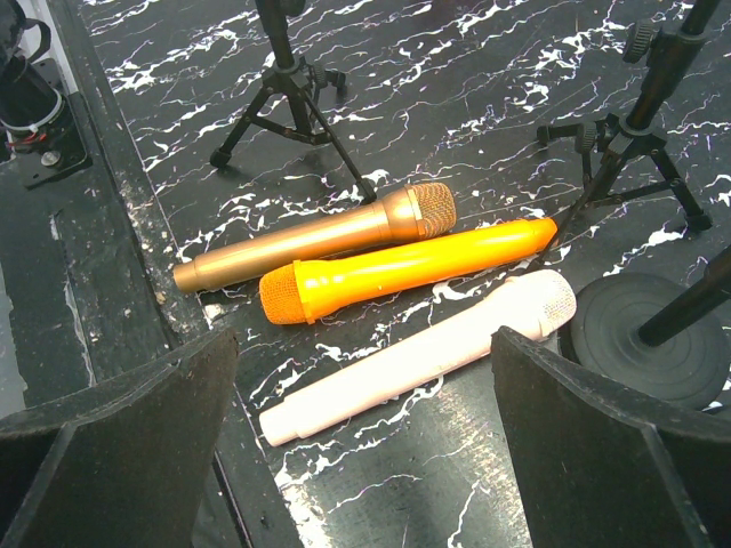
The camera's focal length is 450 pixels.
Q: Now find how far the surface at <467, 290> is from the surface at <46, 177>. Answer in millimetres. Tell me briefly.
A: Straight line: 437 millimeters.
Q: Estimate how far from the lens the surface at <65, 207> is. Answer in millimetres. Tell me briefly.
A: Around 443 millimeters.
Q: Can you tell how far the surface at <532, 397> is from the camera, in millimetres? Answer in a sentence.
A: It's roughly 111 millimeters from the lens.
